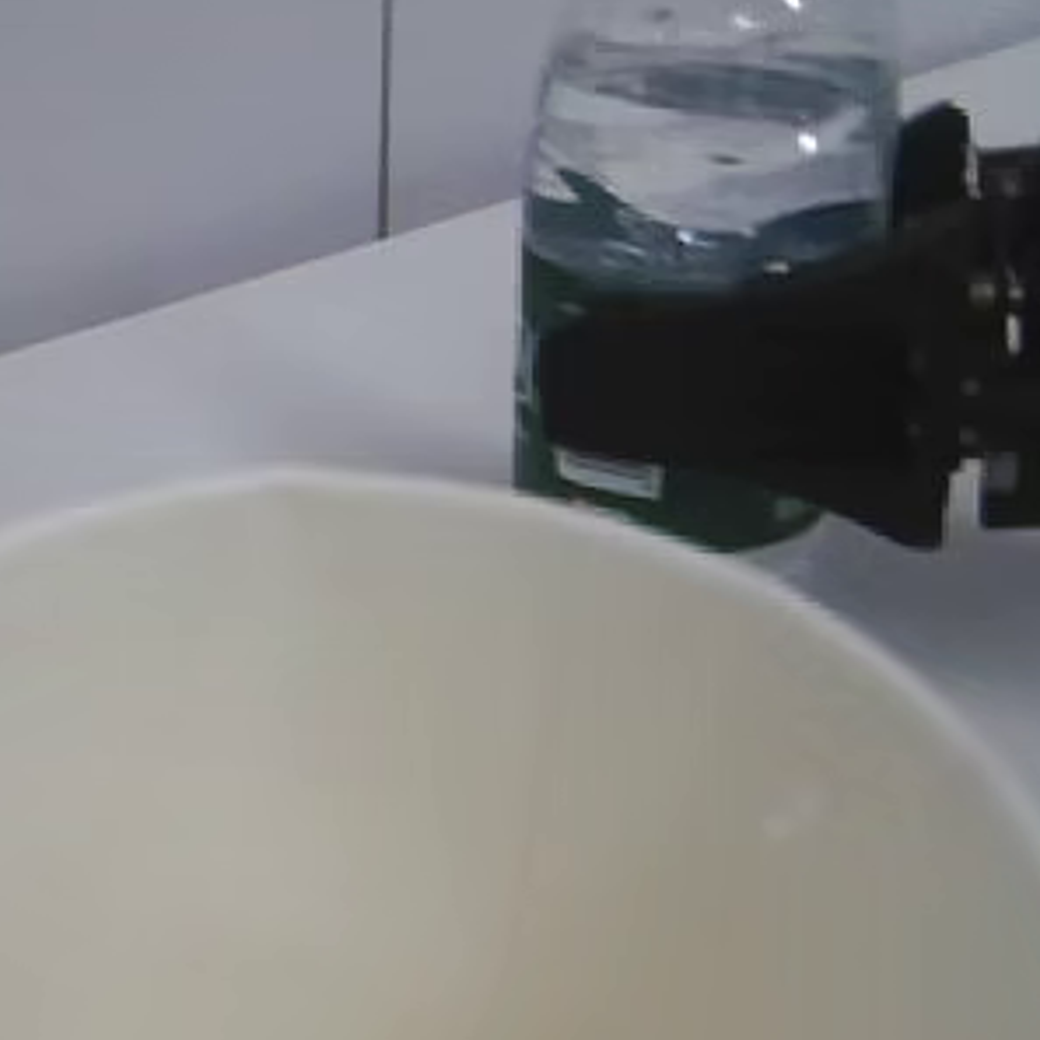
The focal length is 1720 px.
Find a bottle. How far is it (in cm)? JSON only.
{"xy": [709, 190], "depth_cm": 29.6}
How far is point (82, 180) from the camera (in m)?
0.461
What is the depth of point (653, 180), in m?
0.299
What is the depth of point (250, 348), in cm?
45.9
